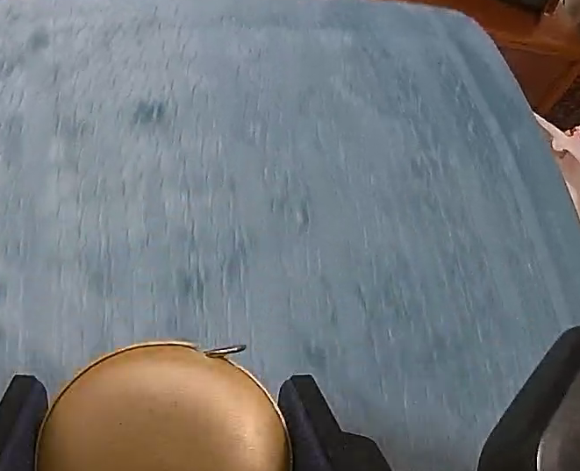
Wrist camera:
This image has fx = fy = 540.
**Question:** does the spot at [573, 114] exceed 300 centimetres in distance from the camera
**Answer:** No

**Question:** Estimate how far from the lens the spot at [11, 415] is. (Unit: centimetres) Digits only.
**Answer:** 9.2

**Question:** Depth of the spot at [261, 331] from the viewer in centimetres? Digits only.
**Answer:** 29.3

